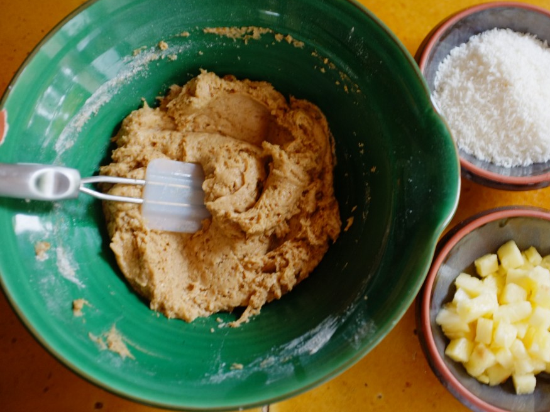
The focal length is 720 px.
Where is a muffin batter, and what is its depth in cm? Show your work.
Position in the image: (238, 191)
Edge pixels: (182, 318), (269, 85)
Apparent size = √((269 - 182)² + (318 - 85)²) = 249 px
Physical size ≈ 13.8 cm
Distance from the camera = focal length · physical size / apparent size = 720 · 13.8 / 249 = 39.9 cm
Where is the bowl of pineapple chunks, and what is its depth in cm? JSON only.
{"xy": [525, 312], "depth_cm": 42.6}
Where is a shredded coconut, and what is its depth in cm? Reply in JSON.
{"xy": [509, 98], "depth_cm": 44.5}
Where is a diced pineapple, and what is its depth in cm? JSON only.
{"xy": [519, 322], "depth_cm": 43.0}
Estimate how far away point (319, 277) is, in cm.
40.7
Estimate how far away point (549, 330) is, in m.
0.44
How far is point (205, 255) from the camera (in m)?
0.40
